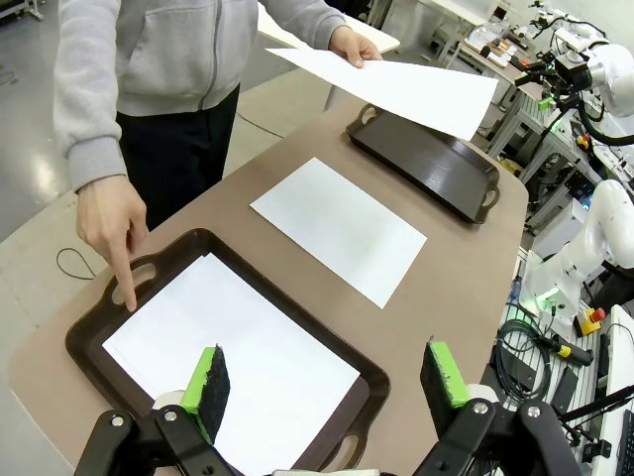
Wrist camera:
Question: Figure out the length of the sheet at [353, 233]. I need it in inches.
Answer: 11.5 inches.

Question: distance the tray at [430, 158] and the sheet at [353, 233]
I need it in inches.
Answer: 14.7 inches.

Question: What depth would a depth sensor at the camera report for the sheet at [353, 233] in inches?
Answer: 26.1 inches.

